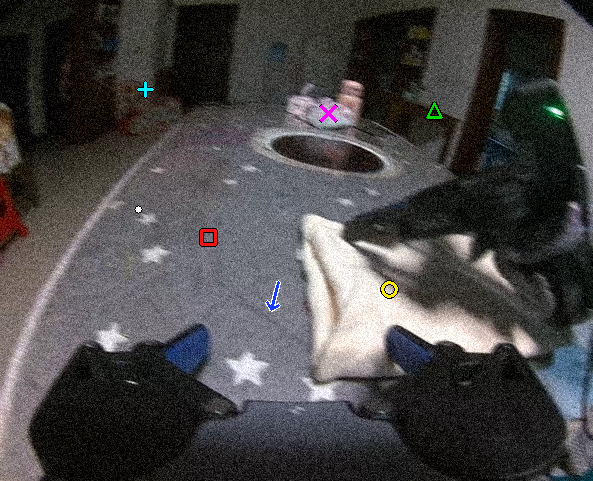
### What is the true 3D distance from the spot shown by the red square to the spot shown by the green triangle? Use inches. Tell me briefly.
Estimated: 99.2 inches.

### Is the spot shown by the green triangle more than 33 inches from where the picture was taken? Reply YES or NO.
YES

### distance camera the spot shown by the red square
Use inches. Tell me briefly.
Somewhere near 9.6 inches.

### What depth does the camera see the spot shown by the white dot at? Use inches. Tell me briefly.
It's roughly 10.5 inches from the lens.

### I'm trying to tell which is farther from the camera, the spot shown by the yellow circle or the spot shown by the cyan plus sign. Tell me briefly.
The spot shown by the cyan plus sign, I'd say.

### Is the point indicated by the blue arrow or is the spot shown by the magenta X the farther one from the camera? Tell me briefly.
Farther: the spot shown by the magenta X

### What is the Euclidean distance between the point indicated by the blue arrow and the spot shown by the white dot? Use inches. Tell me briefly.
The distance is about 7.8 inches.

